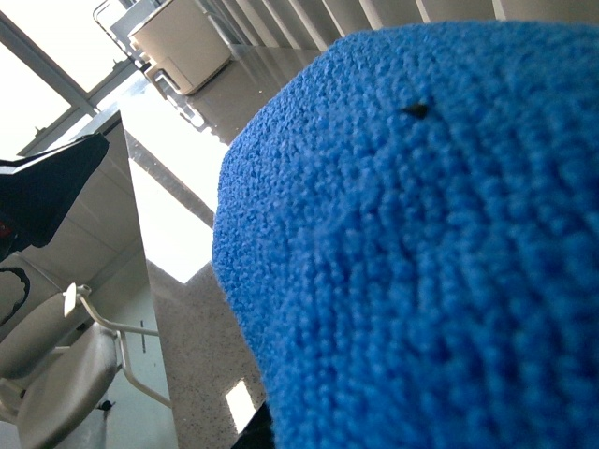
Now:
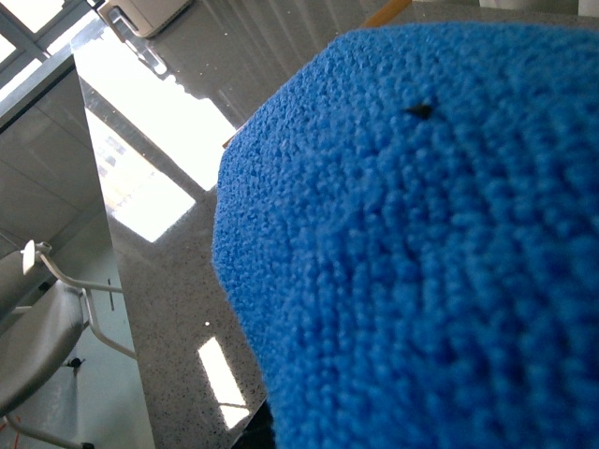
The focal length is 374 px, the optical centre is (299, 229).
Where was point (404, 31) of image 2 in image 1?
on the gripper
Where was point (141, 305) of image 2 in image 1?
[178, 356]
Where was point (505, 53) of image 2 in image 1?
on the gripper
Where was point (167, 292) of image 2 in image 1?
[203, 343]
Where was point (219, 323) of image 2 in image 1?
[255, 377]
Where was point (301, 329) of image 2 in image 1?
on the gripper
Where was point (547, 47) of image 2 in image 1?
on the gripper
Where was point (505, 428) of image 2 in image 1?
on the gripper
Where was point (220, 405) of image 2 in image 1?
out of view
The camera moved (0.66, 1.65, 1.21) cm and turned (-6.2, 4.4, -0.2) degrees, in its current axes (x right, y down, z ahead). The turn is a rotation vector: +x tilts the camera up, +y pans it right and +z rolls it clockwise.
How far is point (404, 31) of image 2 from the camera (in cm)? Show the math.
Match in image 1: it moves with the camera, so can't triangulate
Estimated depth ≈ 7.9 cm
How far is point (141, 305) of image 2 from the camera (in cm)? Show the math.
Match in image 1: (178, 356)
Lens distortion: small
Corrected for the turn = (178, 356) rotated by (6.2, -4.4, 0.2) degrees = (149, 315)
Parallax in y = 315 - 305 = 10 px
Pixels from centre = 315 - 229 = 86 px
Depth = (focal length × move down - pixels from centre × move ahead) / parallax = (374 × 1.65 - 86 × 1.21) / 10 = (617.1 - 104.06) / 10 = 513.04 / 10 = 51.3 cm
